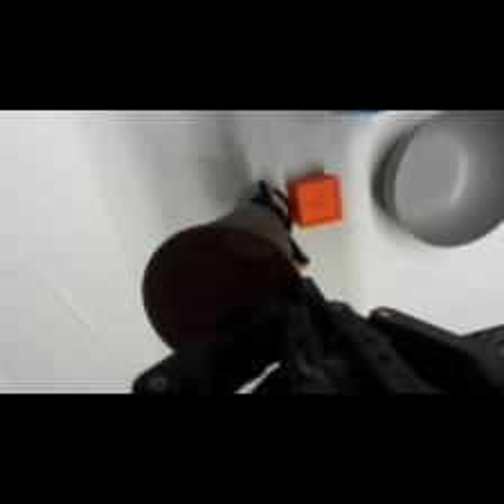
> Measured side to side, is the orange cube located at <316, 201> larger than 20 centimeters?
no
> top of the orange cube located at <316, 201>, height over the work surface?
4.6 centimeters
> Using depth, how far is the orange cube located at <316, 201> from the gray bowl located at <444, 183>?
20.3 centimeters
